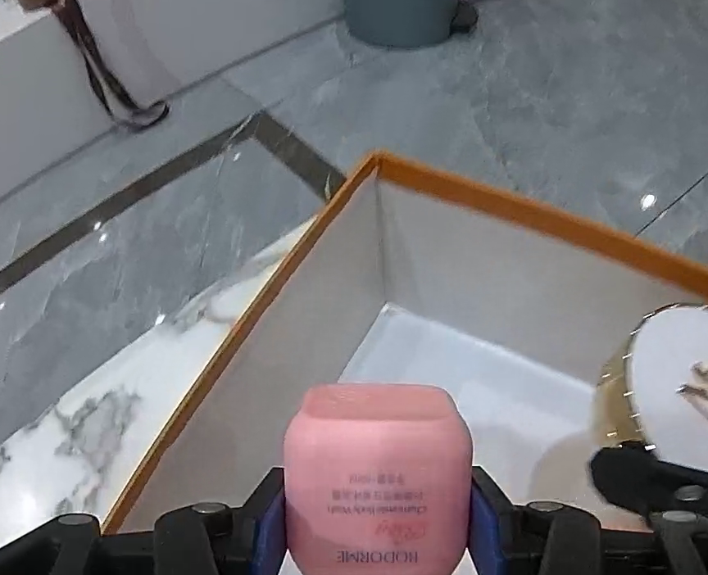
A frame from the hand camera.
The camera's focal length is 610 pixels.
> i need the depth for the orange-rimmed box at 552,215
0.232 m
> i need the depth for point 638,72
1.153 m
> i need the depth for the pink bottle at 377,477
0.116 m
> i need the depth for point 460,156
1.008 m
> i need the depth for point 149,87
1.132 m
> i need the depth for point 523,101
1.092 m
